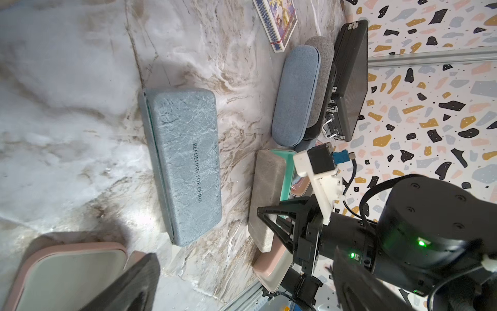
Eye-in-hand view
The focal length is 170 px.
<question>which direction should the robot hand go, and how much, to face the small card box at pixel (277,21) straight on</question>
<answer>Right 1.8 inches, up 5.6 inches</answer>
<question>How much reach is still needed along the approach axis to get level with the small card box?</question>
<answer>Roughly 9.6 inches</answer>
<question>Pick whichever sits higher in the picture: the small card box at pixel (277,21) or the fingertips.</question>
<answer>The small card box at pixel (277,21)</answer>
